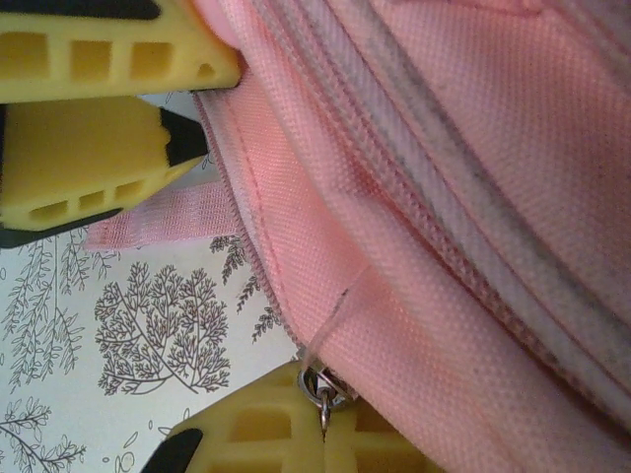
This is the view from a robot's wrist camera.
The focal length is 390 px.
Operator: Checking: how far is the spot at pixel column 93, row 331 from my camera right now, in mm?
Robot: 159
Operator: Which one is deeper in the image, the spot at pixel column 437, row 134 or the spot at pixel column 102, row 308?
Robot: spot at pixel column 102, row 308
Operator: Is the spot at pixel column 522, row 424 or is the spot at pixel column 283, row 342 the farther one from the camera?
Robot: spot at pixel column 283, row 342
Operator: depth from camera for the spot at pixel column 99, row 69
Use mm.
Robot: 72
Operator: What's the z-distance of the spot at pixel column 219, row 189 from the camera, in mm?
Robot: 159
